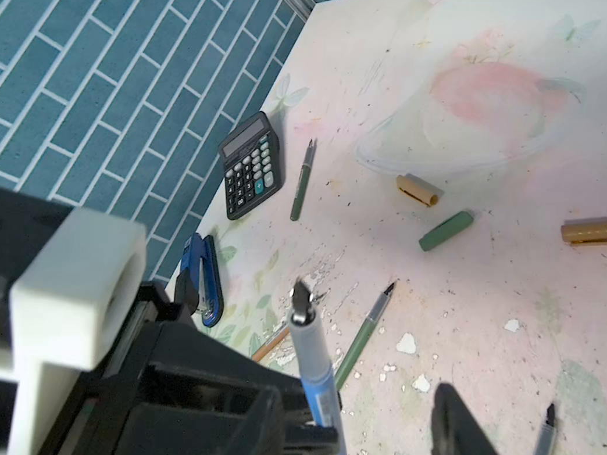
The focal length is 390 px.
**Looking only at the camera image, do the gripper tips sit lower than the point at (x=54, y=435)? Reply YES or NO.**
NO

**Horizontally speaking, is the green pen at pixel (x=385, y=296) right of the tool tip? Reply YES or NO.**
YES

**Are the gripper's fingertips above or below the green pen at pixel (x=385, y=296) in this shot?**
below

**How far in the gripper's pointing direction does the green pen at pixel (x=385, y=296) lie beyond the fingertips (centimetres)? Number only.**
25.2

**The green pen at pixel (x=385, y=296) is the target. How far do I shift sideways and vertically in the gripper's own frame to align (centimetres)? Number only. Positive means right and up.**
4.0, -19.6

